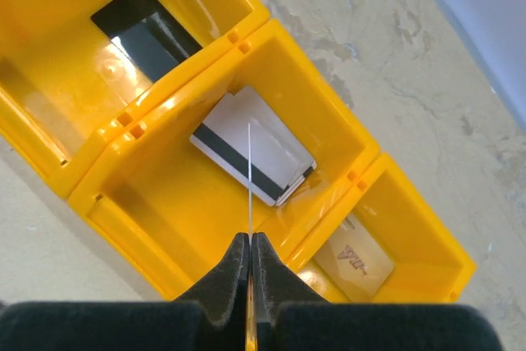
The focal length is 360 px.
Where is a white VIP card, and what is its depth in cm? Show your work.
Pixel: (282, 160)
Edge pixels: (214, 108), (299, 184)
Apparent size = √((299 - 214)² + (184 - 108)²) = 114 px
Actual size ≈ 9.3 cm
Depth = focal length × actual size / apparent size = 360 × 9.3 / 114 = 29.4 cm
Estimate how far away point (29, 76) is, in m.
0.255
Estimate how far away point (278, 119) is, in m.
0.304
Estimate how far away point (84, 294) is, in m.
0.251
